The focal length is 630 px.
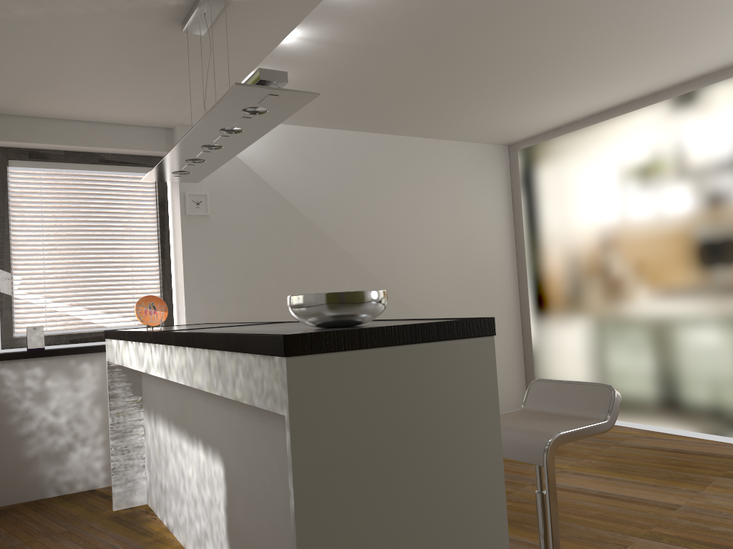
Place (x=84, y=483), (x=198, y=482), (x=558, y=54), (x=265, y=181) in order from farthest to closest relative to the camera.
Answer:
(x=265, y=181)
(x=84, y=483)
(x=558, y=54)
(x=198, y=482)

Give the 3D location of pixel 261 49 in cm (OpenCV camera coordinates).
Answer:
(-59, -127, 358)

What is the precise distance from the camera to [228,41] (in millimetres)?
3451

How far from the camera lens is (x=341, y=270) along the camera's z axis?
5.53 meters

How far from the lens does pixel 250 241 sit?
513 centimetres

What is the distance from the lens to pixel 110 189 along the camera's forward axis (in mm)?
4914

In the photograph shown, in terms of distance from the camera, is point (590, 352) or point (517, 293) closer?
point (590, 352)

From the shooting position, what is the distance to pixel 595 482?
395 cm

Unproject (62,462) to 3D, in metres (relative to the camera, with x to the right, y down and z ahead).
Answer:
(-2.12, 1.32, 4.44)

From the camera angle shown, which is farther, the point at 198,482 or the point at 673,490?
the point at 673,490

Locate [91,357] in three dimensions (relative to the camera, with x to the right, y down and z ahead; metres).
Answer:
(-1.98, 0.60, 4.58)

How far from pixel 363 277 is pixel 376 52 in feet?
7.22

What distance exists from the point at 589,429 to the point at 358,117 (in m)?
3.74

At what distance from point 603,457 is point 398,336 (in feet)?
11.4

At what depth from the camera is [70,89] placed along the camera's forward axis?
401 centimetres

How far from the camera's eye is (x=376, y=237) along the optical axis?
573 cm

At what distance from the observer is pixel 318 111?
16.6 ft

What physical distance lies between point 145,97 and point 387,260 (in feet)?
8.20

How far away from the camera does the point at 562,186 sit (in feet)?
19.6

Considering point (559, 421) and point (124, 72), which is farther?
point (124, 72)

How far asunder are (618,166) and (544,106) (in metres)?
0.84

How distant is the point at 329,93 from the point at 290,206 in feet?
3.55

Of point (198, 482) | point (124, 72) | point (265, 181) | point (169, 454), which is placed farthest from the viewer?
point (265, 181)
